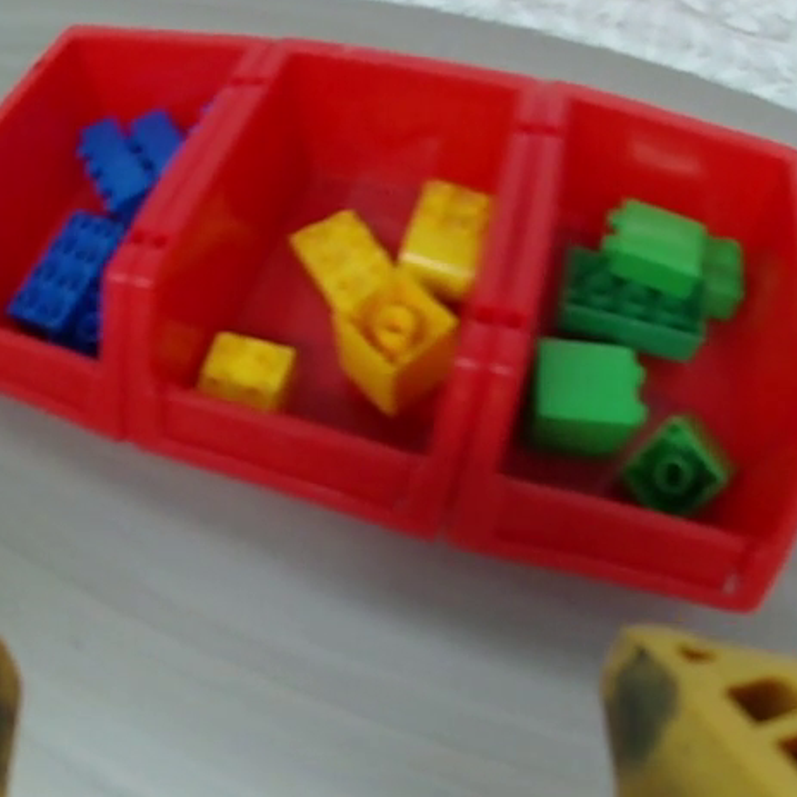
Turning the photo upside down by flipping it top to bottom, on which side would the green brick seen at x=589, y=410 appear, right or left?
=> right
If the camera were level and pointing due north, would the green brick seen at x=589, y=410 be toward the west or east?
=> east
If the image were rotated 90 degrees counterclockwise, would the yellow lego seen at x=248, y=370 be above or below the yellow brick seen at x=398, y=348?
=> below
If the yellow brick seen at x=398, y=348 and the yellow lego seen at x=248, y=370 traded places in a tray, with the yellow lego seen at x=248, y=370 moving to where the yellow brick seen at x=398, y=348 is, which way in the image would the yellow lego seen at x=248, y=370 move, left or right?
=> right
